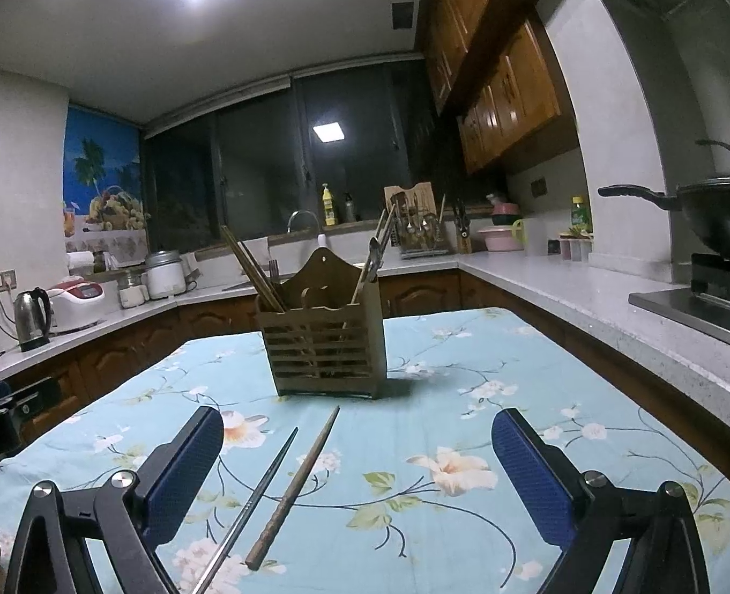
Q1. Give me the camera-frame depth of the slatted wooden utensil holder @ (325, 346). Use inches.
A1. 15.5 in

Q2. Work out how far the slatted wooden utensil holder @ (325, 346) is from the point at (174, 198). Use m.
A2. 2.461 m

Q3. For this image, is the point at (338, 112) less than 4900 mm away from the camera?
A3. yes

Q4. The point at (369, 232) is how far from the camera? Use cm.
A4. 196.9 cm

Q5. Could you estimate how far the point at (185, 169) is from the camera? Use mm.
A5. 2171 mm

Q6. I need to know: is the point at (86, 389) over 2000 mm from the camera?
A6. no

